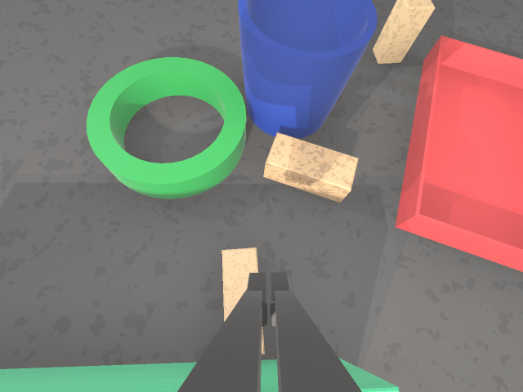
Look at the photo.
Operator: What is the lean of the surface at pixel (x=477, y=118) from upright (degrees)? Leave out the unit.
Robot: 90
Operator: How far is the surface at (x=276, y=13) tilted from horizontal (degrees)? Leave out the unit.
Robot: 86
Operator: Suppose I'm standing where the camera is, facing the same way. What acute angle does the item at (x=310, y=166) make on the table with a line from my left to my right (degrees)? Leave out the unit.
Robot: 19
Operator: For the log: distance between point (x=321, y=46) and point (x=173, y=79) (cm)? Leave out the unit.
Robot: 11.2
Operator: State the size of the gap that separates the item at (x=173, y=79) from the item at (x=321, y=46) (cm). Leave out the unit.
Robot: 0.4
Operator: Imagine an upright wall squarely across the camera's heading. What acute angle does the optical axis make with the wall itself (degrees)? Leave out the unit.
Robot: 23
